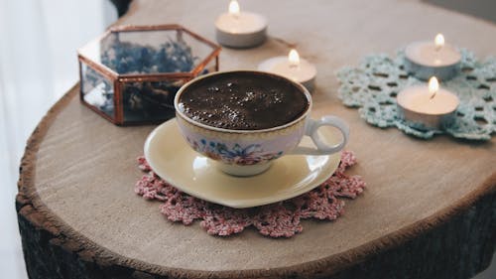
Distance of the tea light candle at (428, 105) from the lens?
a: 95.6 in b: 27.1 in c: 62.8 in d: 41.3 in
b: 27.1 in
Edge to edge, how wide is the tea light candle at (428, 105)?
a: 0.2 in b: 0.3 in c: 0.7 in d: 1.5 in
d: 1.5 in
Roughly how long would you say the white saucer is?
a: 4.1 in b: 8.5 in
a: 4.1 in
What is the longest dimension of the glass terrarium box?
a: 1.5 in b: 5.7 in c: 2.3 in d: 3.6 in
d: 3.6 in
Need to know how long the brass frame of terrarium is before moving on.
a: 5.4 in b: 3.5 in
b: 3.5 in
